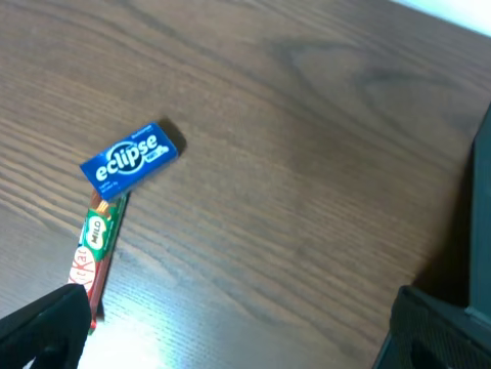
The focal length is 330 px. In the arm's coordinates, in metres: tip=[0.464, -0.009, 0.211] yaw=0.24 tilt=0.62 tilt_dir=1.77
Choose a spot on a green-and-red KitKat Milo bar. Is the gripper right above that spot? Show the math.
Green-and-red KitKat Milo bar: pixel (97, 239)
Spot straight below the gripper: (230, 259)
Error right in the image ≈ -0.117 m
Error up in the image ≈ 0.017 m
Image right, in the arm's axes = (cos(yaw), sin(yaw)) = (cos(0.24), sin(0.24)) = (0.971, 0.238)
Image up, in the arm's axes = (-sin(yaw), cos(yaw)) = (-0.238, 0.971)
Move = error right · image right + error up · image up = -0.117 · (0.971, 0.238) + 0.017 · (-0.238, 0.971) = (-0.118, -0.011) m
Target = tip + move = (0.464, -0.009) + (-0.118, -0.011) = (0.346, -0.020) m
Length of the move = √((-0.118)² + (-0.011)²) = 0.119 m
Lined up (within 0.02 m)? 0.119 ≥ 0.02, so no
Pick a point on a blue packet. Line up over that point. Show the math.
Blue packet: pixel (145, 150)
Spot straight below the gripper: (230, 259)
Error right in the image ≈ -0.076 m
Error up in the image ≈ 0.096 m
Image right, in the arm's axes = (cos(yaw), sin(yaw)) = (cos(0.24), sin(0.24)) = (0.971, 0.238)
Image up, in the arm's axes = (-sin(yaw), cos(yaw)) = (-0.238, 0.971)
Move = error right · image right + error up · image up = -0.076 · (0.971, 0.238) + 0.096 · (-0.238, 0.971) = (-0.097, 0.075) m
Target = tip + move = (0.464, -0.009) + (-0.097, 0.075) = (0.367, 0.066) m
Length of the move = √((-0.097)² + 0.075²) = 0.123 m
Lined up before the move (within 0.02 m)? 0.123 ≥ 0.02, so no
